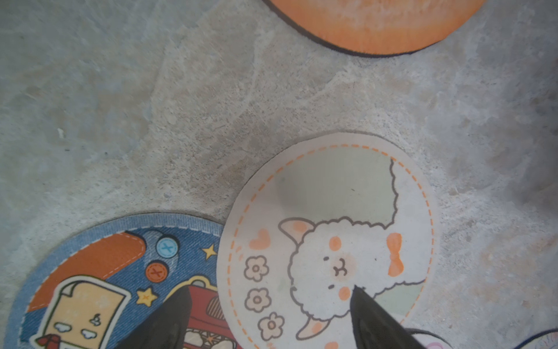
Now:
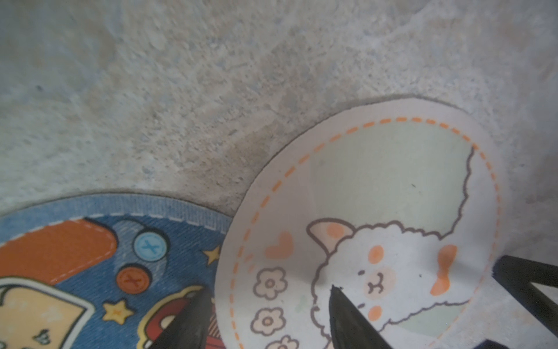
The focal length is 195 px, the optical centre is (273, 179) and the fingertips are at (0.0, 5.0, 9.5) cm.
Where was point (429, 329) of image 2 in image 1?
[396, 308]
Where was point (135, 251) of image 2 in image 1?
[157, 251]
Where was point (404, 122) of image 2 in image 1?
[336, 148]
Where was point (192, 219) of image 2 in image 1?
[193, 226]
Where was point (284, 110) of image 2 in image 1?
[251, 149]
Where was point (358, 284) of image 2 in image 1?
[325, 268]
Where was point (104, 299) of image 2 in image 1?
[137, 288]
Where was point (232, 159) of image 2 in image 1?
[220, 183]
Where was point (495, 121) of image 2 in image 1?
[404, 139]
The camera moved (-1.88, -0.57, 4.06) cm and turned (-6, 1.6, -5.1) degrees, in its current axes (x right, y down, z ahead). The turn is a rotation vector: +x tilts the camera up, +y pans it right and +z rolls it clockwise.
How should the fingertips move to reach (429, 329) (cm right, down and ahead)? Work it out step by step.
Same point in image 1: (396, 308)
Lens distortion: small
With the camera's turn undone = (396, 308) rotated by (6, -1.6, 5.1) degrees = (371, 288)
Disparity in x = 371 − 429 = -58 px
Pixels from centre = 371 − 273 = 98 px
Depth = (focal length × move right − pixels from centre × move ahead) / disparity = (195 × (-1.88) − 98 × 4.06) / (-58) = (-366.6 − 397.88) / (-58) = -764.48 / (-58) = 13.2 cm
Right of the camera ≈ 10.6 cm
Down from the camera ≈ 9.5 cm
From the fingertips = (right, down, depth) − fingertips = (10.6, 9.5, 13.2) − (0.0, 5.0, 9.5) = (10.6, 4.5, 3.7) cm
Would closing now pinch that exact spot? no
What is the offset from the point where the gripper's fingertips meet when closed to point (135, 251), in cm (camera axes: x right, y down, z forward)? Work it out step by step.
Same point in image 1: (157, 251)
Lens distortion: small
With the camera's turn undone = (157, 251) rotated by (6, -1.6, 5.1) degrees = (148, 219)
Disparity in y = 219 − 251 = -32 px
Pixels from centre = 219 − 179 = 40 px
Depth = (focal length × move down − pixels from centre × move ahead) / disparity = (195 × (-0.57) − 40 × 4.06) / (-32) = (-111.15 − 162.4) / (-32) = -273.55 / (-32) = 8.5 cm
Right of the camera ≈ -6.0 cm
Down from the camera ≈ 2.9 cm
From the fingertips = (right, down, depth) − fingertips = (-6.0, 2.9, 8.5) − (0.0, 5.0, 9.5) = (-6.0, -2.1, -1.0) cm
Would closing now pinch that exact spot? no
